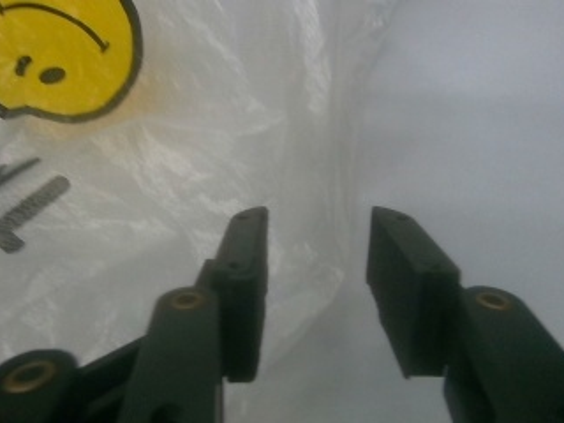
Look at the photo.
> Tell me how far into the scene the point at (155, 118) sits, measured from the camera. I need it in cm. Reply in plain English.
The range from the camera to the point at (155, 118) is 19.3 centimeters.
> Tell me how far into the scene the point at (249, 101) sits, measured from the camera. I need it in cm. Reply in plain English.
The range from the camera to the point at (249, 101) is 18.9 centimeters.
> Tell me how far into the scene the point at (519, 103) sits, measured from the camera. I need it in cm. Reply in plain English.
The range from the camera to the point at (519, 103) is 17.1 centimeters.
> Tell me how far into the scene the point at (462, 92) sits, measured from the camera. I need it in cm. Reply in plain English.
The range from the camera to the point at (462, 92) is 17.6 centimeters.
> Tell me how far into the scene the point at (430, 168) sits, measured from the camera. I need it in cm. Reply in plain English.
The range from the camera to the point at (430, 168) is 16.5 centimeters.
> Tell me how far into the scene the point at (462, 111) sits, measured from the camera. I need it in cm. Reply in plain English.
The range from the camera to the point at (462, 111) is 17.3 centimeters.
